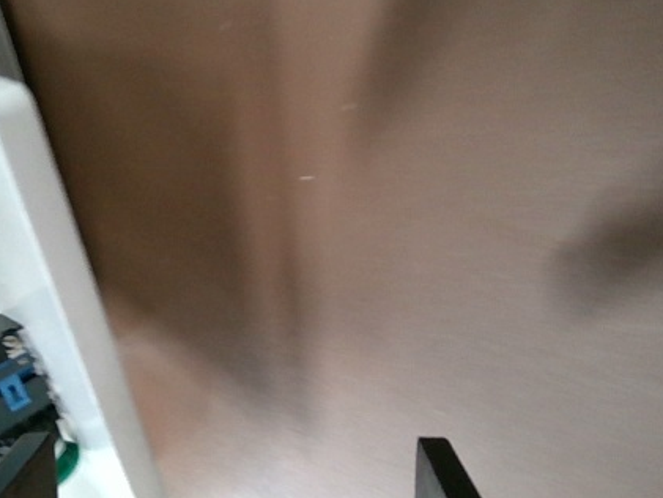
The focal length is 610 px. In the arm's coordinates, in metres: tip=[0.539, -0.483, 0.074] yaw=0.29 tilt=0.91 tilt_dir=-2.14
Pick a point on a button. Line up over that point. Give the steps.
Button: at (3, 383)
Going straight down, the gripper lands at: (405, 321)
Error right in the picture ≈ -0.131 m
Error up in the picture ≈ -0.055 m
Picture right, in the arm's axes = (cos(yaw), sin(yaw)) = (cos(0.29), sin(0.29)) = (0.958, 0.286)
Picture up, in the arm's axes = (-sin(yaw), cos(yaw)) = (-0.286, 0.958)
Move = error right × picture right + error up × picture up = -0.131 × (0.958, 0.286) + (-0.055) × (-0.286, 0.958) = (-0.110, -0.090) m
Goal = tip + move = (0.539, -0.483) + (-0.110, -0.090) = (0.429, -0.573) m
Distance to move = √((-0.110)² + (-0.090)²) = 0.142 m
Lined up before the move (within 0.02 m)? 0.142 ≥ 0.02, so no
